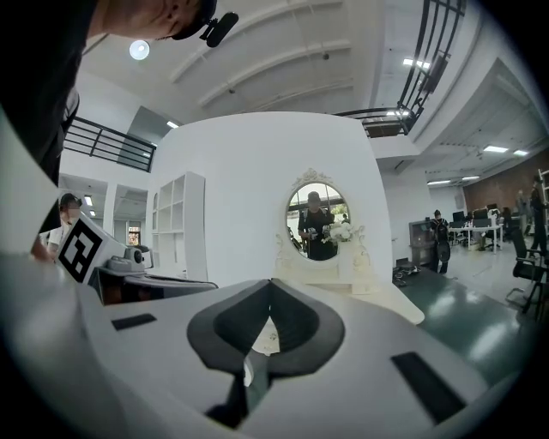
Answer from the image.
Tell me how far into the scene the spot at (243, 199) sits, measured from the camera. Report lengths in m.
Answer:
The spot at (243, 199) sits about 1.116m away.
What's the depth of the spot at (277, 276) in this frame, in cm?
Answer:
93.1cm or so.
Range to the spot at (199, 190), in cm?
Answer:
Close to 128.4cm.
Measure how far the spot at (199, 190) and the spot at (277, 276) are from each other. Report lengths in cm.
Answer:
Roughly 117.1cm.
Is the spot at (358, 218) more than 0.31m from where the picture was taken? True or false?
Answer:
True
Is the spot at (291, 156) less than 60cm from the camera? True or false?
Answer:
False
